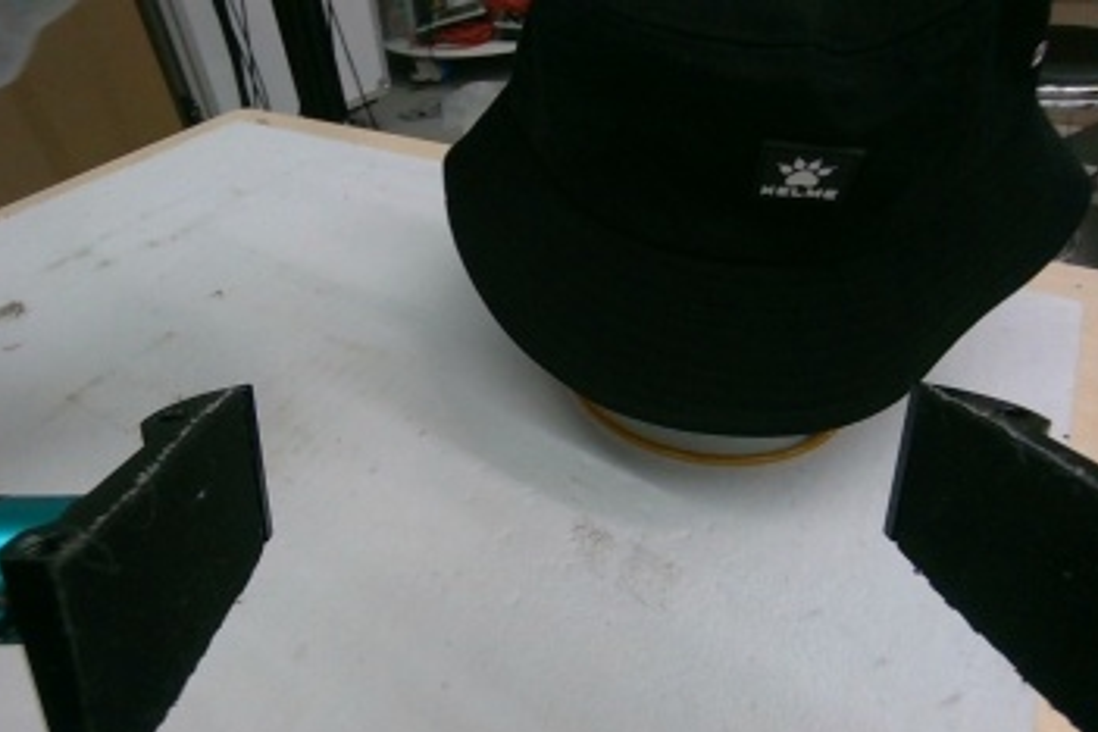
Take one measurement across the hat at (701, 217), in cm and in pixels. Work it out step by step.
Actual size ≈ 25.5 cm
Endpoints: (452, 217), (1080, 217)
Apparent size = 1080 − 452 = 628 px
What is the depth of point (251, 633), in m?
0.274
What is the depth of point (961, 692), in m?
0.232
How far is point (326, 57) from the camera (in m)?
1.491
